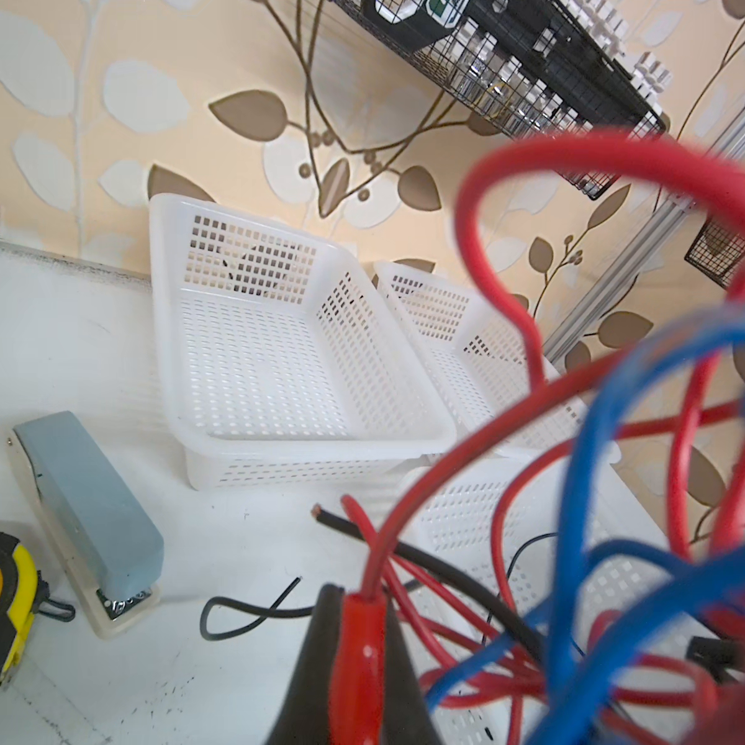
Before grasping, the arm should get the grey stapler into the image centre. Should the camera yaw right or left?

Left

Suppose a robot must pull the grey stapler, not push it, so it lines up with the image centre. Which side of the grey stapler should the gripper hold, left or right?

Right

